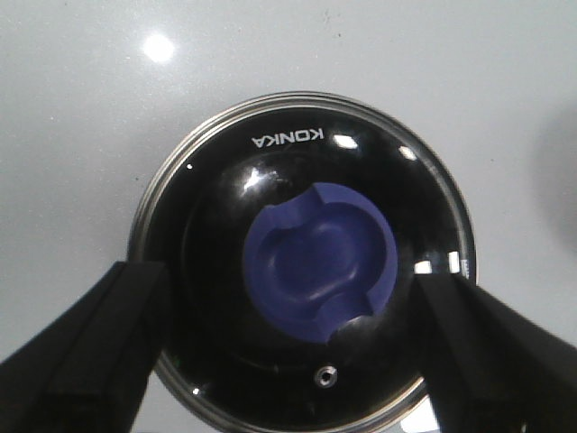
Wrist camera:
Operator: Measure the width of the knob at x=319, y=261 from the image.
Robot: about 6.1cm
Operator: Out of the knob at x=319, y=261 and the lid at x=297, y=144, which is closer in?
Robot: the knob
